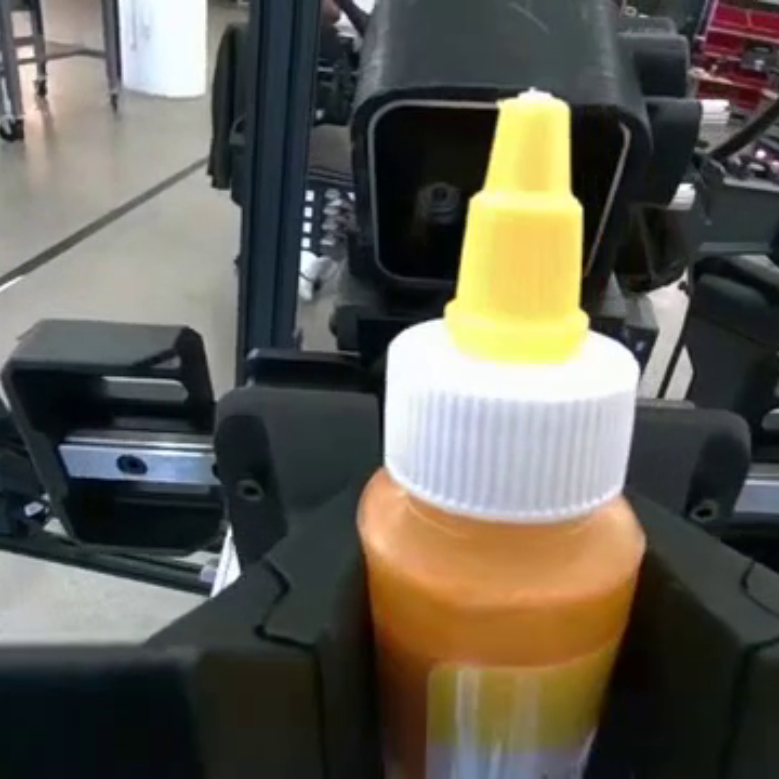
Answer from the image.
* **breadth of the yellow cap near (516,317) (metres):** 0.011
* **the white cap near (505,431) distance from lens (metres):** 0.067
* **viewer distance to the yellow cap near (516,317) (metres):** 0.070
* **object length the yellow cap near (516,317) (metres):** 0.026
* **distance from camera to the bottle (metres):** 0.071
